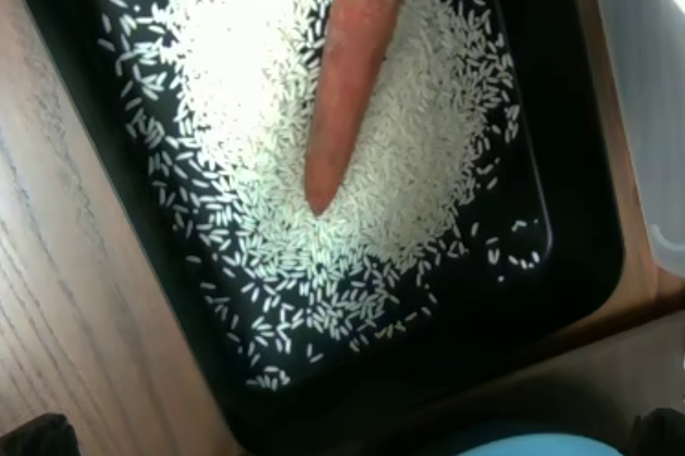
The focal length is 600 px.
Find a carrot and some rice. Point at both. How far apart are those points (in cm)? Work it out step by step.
Carrot: pixel (357, 50), depth ≈ 22.8 cm
Rice: pixel (292, 159), depth ≈ 25.0 cm
Gap across the image ≈ 4.7 cm
Depth gap = 25.0 - 22.8 = 2.2 cm
Straight-line distance = sqrt(gap across the image^2 + depth gap^2) = sqrt(4.7^2 + 2.2^2) = 5.2 cm
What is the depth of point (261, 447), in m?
0.265
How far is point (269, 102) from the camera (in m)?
0.242
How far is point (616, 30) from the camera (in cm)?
27.5
